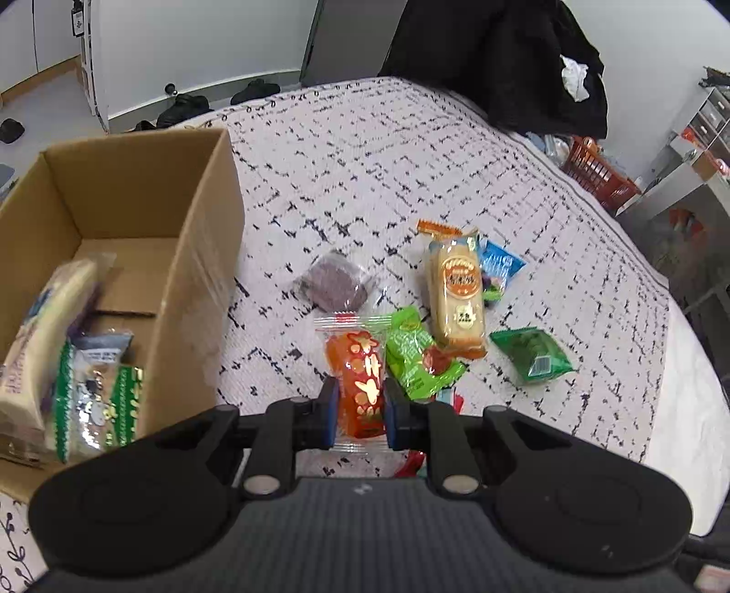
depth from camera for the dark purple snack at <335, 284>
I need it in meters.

The depth is 0.23 m.

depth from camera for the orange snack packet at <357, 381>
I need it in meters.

The depth is 0.15 m.

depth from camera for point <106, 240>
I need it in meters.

The depth is 0.21 m.

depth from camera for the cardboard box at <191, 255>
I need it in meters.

The depth is 0.13 m.

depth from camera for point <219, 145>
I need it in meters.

The depth is 0.15 m.

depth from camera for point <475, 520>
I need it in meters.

The depth is 0.05 m.

